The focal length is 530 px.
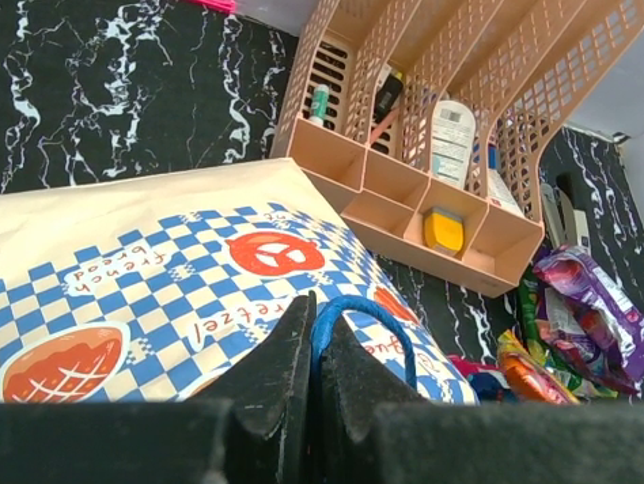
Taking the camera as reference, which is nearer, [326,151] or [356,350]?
[356,350]

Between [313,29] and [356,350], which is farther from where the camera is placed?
[313,29]

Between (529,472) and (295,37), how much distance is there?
30.08 inches

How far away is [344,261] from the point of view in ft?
1.010

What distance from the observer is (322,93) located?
67.5cm

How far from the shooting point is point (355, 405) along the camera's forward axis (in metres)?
0.075

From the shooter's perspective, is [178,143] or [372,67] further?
[372,67]

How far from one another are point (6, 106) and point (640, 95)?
952mm

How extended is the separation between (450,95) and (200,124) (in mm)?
391

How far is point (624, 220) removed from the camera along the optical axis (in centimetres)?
87.6

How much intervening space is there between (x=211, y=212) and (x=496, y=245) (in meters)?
0.458

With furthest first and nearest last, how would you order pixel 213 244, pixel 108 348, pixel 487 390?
pixel 487 390 → pixel 213 244 → pixel 108 348

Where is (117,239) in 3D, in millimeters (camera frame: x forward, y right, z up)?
(287, -110, 1)

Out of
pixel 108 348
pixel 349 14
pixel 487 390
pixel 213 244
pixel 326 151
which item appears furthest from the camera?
pixel 349 14

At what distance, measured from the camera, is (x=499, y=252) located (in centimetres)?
68.1

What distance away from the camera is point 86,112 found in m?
0.544

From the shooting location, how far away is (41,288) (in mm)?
260

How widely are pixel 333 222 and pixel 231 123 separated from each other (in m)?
0.299

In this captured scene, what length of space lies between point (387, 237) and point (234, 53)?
1.005 ft

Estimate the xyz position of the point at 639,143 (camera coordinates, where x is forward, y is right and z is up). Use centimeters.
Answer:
(99.4, 59.9, 18.6)

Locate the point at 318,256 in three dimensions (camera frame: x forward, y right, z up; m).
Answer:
(0.298, -0.002, -0.008)

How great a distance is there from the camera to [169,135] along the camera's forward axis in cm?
57.4

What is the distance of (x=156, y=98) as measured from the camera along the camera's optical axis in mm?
590
